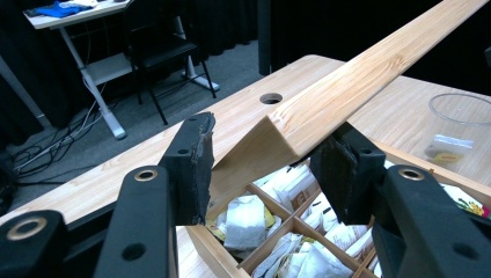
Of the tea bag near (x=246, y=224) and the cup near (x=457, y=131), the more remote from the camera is the cup.
